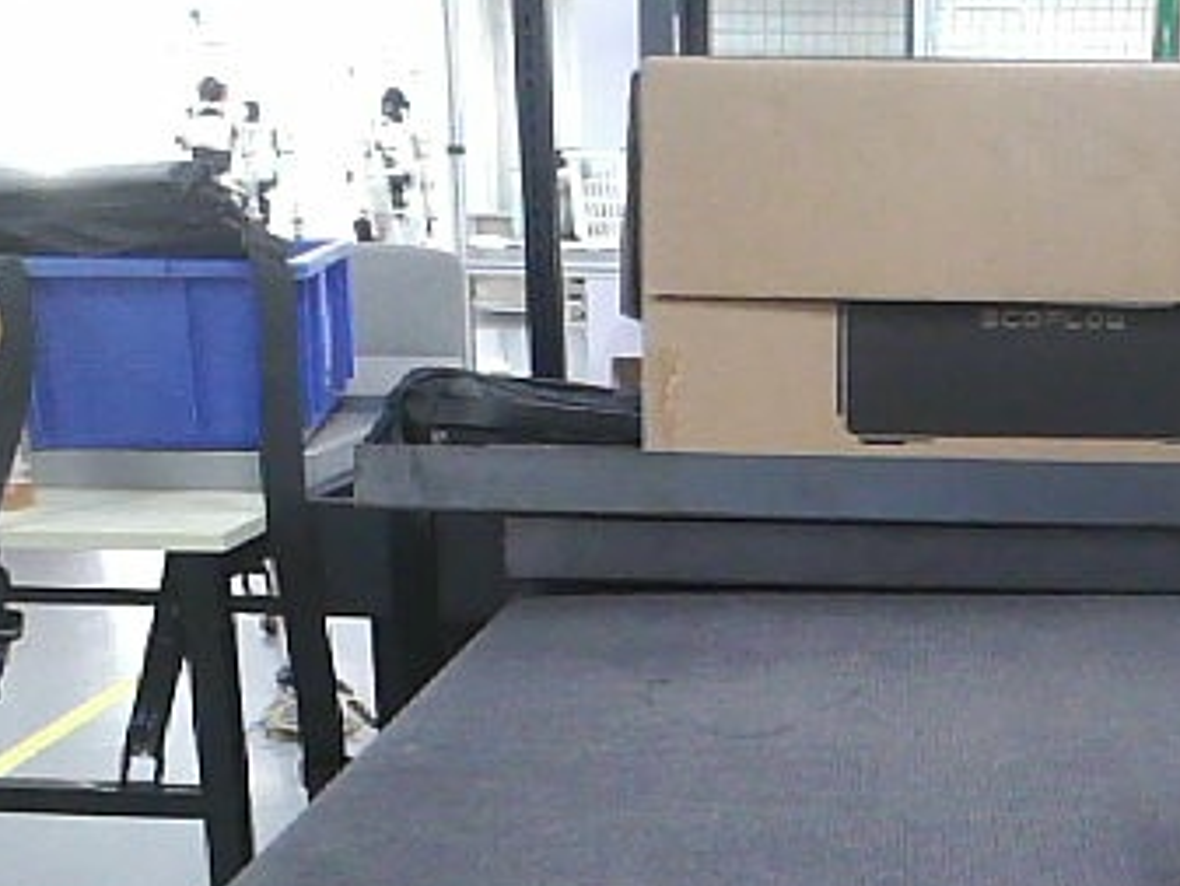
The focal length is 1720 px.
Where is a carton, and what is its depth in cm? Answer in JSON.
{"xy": [901, 257], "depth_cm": 97.4}
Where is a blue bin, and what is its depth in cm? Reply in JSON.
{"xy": [145, 344], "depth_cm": 149.6}
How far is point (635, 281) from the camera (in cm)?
103.5
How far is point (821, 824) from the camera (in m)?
0.659
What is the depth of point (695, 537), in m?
1.015
